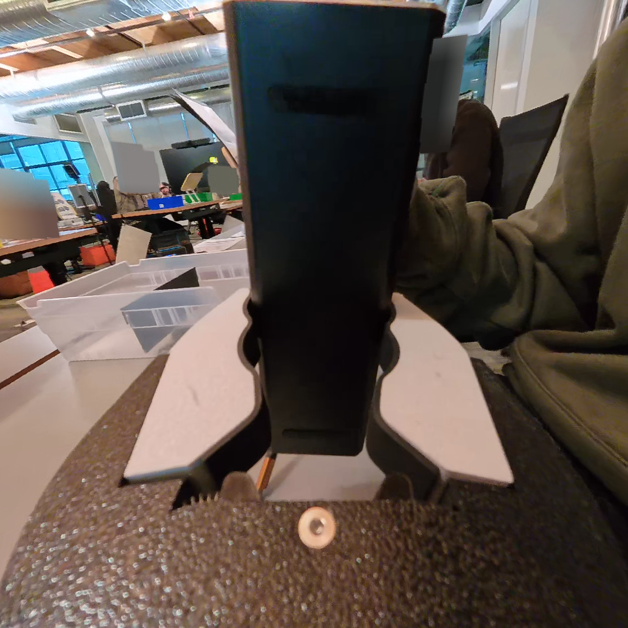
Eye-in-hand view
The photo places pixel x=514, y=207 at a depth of 40 inches.
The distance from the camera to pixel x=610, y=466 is 7 inches.
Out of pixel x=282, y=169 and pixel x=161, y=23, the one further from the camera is pixel x=161, y=23.
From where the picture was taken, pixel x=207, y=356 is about 4 inches away.
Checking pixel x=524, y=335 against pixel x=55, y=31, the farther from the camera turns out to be pixel x=55, y=31.
